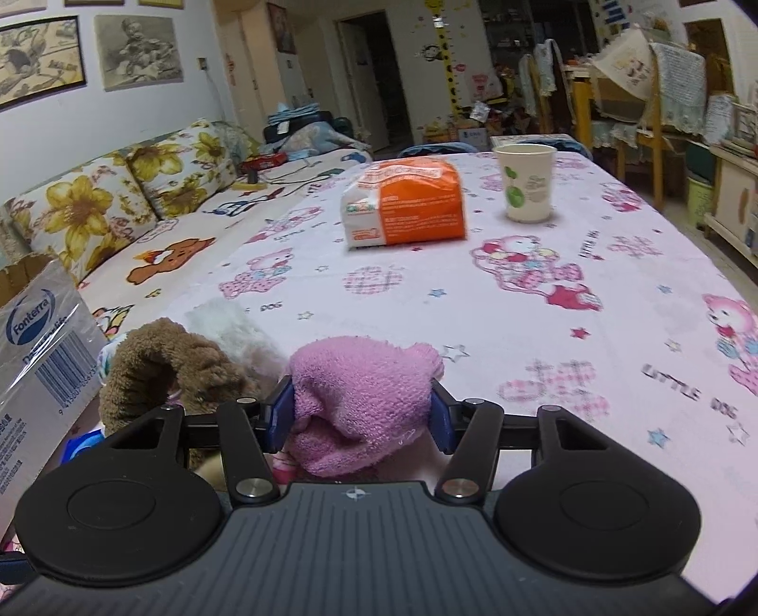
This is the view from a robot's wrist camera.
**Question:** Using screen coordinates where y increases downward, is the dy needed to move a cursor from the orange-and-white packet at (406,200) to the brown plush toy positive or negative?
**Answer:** positive

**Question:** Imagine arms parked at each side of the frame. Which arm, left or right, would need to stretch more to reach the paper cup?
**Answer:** left

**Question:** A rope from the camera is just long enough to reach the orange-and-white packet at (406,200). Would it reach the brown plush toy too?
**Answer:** yes

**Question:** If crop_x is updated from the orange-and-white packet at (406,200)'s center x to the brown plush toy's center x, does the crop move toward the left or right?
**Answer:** left

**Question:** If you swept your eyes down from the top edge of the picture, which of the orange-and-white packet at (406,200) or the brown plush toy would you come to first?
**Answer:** the orange-and-white packet

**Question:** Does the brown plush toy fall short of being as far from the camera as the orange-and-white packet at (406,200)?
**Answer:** yes

